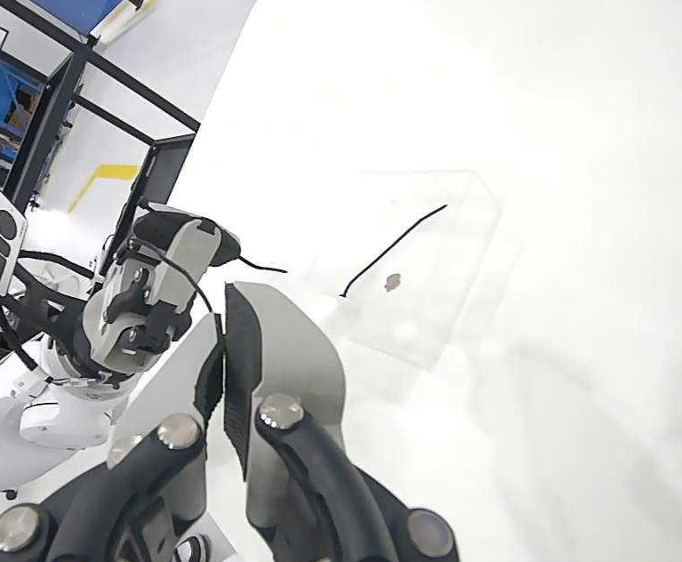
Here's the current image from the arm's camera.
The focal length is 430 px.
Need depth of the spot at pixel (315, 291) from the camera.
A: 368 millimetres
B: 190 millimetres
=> A
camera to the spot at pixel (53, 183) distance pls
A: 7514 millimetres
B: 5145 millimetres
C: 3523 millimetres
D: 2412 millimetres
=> C
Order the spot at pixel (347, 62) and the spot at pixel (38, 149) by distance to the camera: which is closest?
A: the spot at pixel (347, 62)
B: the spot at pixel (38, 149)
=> A
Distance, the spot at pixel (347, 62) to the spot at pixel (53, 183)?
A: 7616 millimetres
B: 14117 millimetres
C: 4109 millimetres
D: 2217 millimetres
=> C
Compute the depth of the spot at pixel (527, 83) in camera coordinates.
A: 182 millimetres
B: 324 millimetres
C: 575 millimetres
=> B
